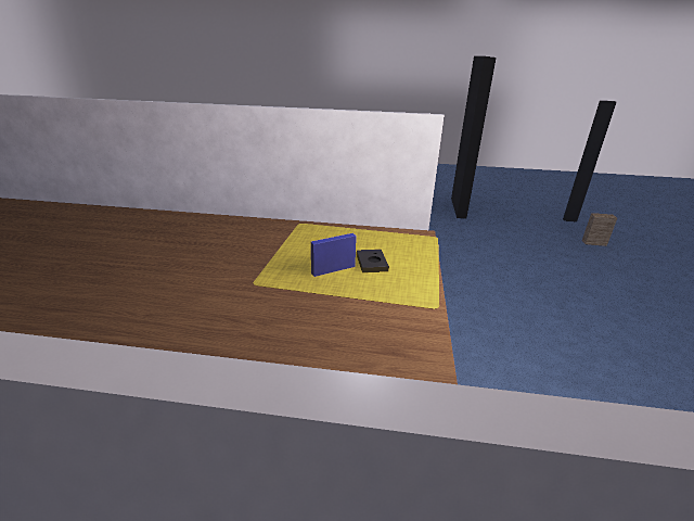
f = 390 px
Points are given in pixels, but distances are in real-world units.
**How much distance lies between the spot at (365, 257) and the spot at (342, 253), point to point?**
7.4 centimeters

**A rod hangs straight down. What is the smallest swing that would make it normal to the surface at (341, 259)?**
90 degrees

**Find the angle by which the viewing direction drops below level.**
29 degrees

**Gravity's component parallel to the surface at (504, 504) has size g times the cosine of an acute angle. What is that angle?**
0 degrees

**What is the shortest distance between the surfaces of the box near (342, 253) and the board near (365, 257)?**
1.2 centimeters

